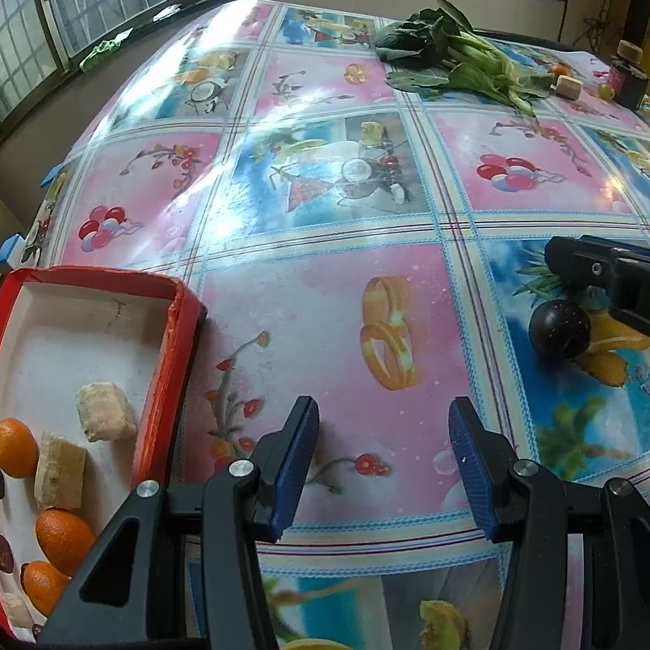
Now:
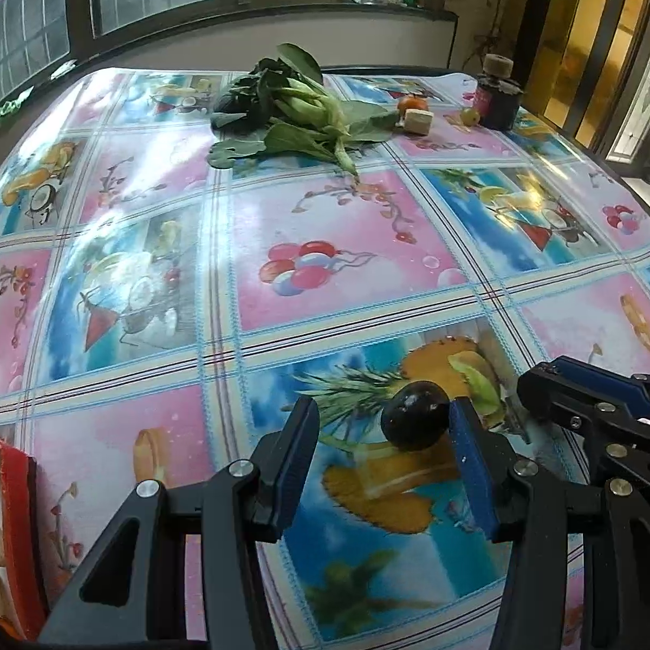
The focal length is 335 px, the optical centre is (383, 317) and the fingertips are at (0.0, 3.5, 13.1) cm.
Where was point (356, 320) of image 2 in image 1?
[562, 219]
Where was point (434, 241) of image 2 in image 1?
[604, 179]
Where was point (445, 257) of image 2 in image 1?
[614, 192]
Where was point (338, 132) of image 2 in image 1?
[510, 82]
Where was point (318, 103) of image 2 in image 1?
[490, 54]
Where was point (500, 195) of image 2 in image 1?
[641, 159]
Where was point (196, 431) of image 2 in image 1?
[440, 281]
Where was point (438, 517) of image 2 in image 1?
[630, 376]
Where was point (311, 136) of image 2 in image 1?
[491, 80]
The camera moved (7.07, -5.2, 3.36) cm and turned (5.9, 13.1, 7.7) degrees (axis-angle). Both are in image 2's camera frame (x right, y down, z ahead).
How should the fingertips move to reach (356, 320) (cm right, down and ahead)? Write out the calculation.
Same point in image 1: (562, 219)
Lens distortion: too large to triangulate
Depth by eye: about 16.5 cm
Right of the camera = (x - centre x) * depth / focal length = (356 - 383) * 16.5 / 335 = -1.3 cm
Down from the camera = (y - centre y) * depth / focal length = (320 - 317) * 16.5 / 335 = 0.1 cm
From the fingertips = (right, down, depth) - fingertips = (-1.3, 0.1, 16.5) - (0.0, 3.5, 13.1) = (-1.3, -3.4, 3.4) cm
Would closing now pinch that exact spot? no
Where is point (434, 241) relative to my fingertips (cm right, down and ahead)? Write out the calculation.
Same point in image 1: (604, 179)
Lens distortion: too large to triangulate
Depth by eye: about 20.4 cm
Right of the camera: about 3.2 cm
Down from the camera: about -4.8 cm
From the fingertips = (right, down, depth) - fingertips = (3.2, -4.8, 20.4) - (0.0, 3.5, 13.1) = (3.2, -8.3, 7.3) cm
Would closing now pinch that exact spot? no
